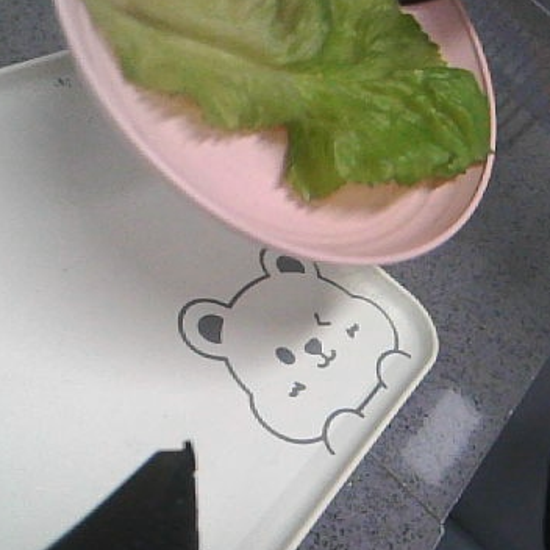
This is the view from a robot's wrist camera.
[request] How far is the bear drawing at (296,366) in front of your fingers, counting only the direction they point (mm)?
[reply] The forward offset of the bear drawing at (296,366) from the gripper's fingertips along the gripper's axis is 228 millimetres.
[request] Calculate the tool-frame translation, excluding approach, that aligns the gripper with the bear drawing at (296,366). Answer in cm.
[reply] To line the gripper up with the bear drawing at (296,366) in its own frame, it should move 2.9 centimetres to the left and 9.2 centimetres down.
